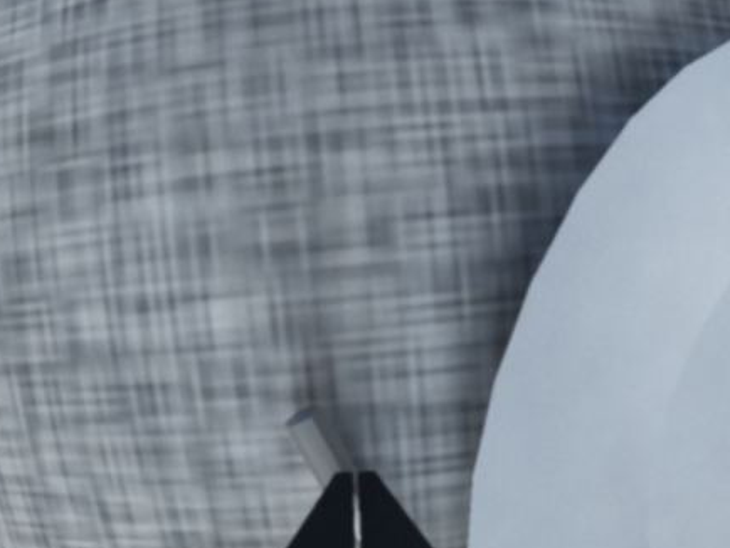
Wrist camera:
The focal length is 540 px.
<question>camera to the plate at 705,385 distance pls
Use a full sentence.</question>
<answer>The scene depth at the plate at 705,385 is 0.112 m.</answer>
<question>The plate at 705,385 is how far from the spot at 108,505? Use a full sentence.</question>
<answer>A straight line from the spot at 108,505 to the plate at 705,385 would be 0.148 m long.</answer>
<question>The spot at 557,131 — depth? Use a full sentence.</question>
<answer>The distance between the lens and the spot at 557,131 is 0.111 m.</answer>
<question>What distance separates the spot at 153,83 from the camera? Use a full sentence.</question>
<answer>From the lens, the spot at 153,83 is about 0.108 m away.</answer>
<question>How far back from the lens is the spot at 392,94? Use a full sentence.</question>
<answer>The distance between the camera and the spot at 392,94 comes out to 0.110 m.</answer>
